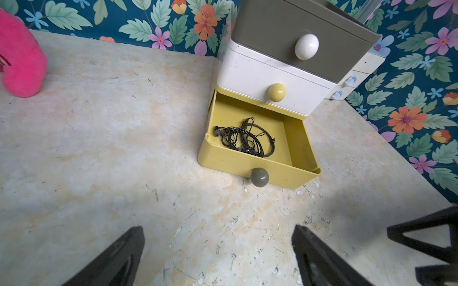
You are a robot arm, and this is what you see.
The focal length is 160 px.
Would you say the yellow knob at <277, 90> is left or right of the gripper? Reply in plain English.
The answer is right.
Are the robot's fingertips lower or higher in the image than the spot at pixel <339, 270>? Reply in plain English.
In the image, the robot's fingertips appear higher than the spot at pixel <339, 270>.
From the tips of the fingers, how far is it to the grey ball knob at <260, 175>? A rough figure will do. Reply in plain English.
I estimate 16 centimetres.
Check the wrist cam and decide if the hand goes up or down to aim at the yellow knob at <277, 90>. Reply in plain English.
Needs to go up.
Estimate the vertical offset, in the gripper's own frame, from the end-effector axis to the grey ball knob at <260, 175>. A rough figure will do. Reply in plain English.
Move 6 centimetres down.
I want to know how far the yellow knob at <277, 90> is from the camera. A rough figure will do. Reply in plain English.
Around 26 centimetres.
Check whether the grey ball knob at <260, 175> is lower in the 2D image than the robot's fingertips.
No.
